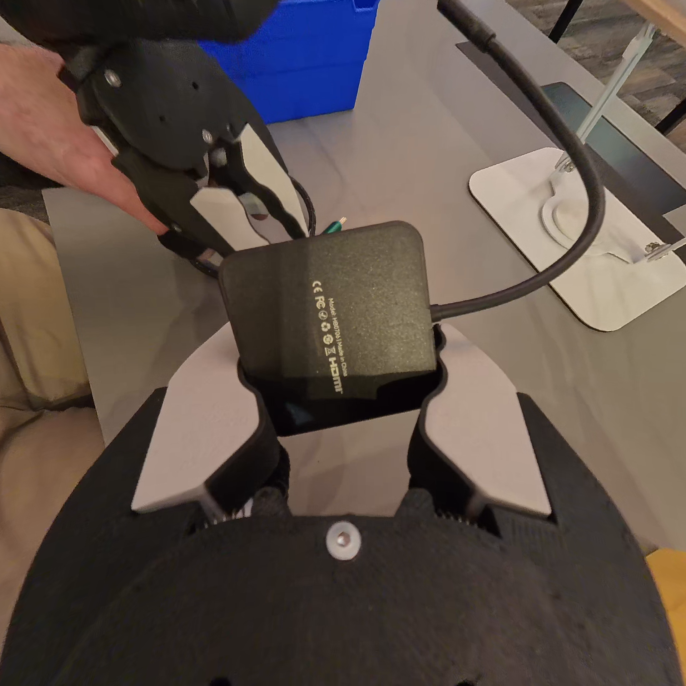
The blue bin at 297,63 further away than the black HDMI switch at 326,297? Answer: Yes
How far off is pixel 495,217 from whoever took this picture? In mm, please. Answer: 318
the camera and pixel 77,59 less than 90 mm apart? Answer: No
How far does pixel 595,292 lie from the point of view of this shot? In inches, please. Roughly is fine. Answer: 12
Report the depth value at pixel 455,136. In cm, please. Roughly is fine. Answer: 37
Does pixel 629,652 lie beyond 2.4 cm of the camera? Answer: Yes
